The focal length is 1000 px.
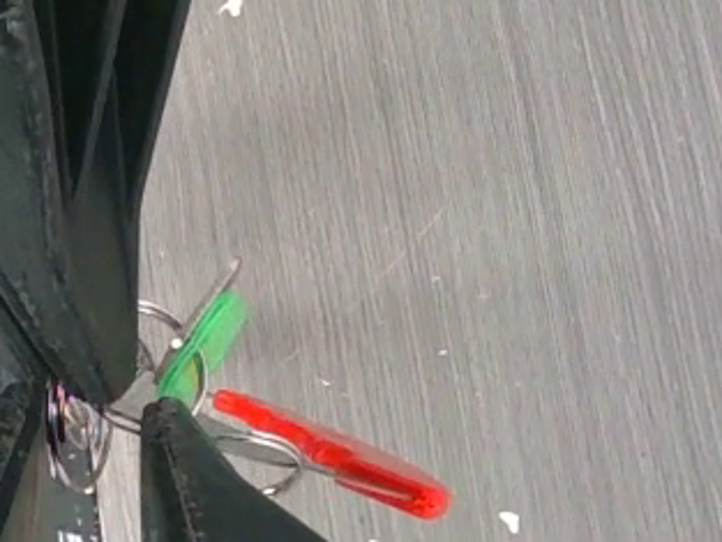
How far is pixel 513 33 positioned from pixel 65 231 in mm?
423

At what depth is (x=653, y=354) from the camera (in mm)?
501

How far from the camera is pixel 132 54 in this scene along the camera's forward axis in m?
0.140

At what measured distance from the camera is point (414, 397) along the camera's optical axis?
0.489 m

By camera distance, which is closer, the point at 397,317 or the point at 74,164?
the point at 74,164

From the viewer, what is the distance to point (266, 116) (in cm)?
49.5

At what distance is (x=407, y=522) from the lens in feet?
1.587

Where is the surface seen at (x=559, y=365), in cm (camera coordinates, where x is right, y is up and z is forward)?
(8.8, -4.4, 49.7)

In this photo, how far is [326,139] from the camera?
0.497 meters

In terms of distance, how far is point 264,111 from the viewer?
49.5 centimetres

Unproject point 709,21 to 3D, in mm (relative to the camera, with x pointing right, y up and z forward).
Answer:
(156, 116, 518)

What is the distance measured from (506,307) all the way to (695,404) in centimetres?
9.3

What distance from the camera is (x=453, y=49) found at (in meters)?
0.506

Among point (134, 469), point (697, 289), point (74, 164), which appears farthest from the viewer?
point (697, 289)

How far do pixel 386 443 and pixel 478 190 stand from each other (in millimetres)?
128

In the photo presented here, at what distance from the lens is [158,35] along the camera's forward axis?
5.56 inches

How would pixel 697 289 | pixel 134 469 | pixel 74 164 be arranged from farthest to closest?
pixel 697 289 > pixel 134 469 > pixel 74 164

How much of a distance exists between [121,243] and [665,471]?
405 millimetres

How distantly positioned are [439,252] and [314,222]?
0.060m

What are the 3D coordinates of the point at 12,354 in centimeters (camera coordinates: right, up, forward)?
(-4.8, -1.2, 13.3)

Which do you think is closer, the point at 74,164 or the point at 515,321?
the point at 74,164

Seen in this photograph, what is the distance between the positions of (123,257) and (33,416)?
28mm
